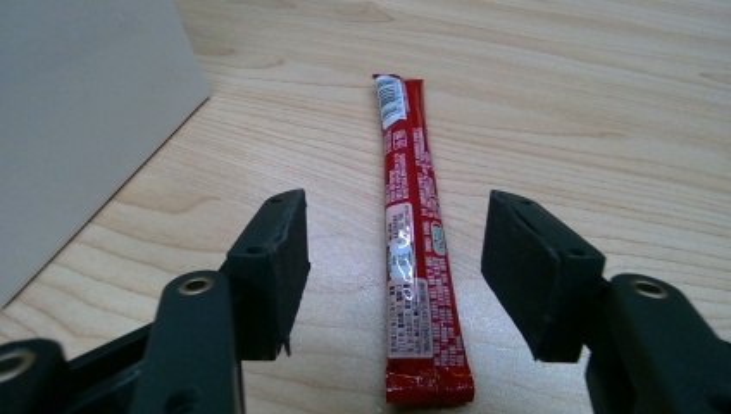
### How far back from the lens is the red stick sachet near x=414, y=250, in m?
0.129 metres, roughly.

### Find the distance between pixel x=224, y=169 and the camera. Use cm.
Roughly 16.8 centimetres.

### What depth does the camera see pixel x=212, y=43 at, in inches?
Close to 8.8 inches.

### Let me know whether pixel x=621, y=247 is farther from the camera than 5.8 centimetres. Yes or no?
Yes.

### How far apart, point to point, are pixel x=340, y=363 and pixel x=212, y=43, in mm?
They're about 199 millimetres apart.

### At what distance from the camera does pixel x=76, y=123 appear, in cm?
About 13.5 centimetres from the camera.

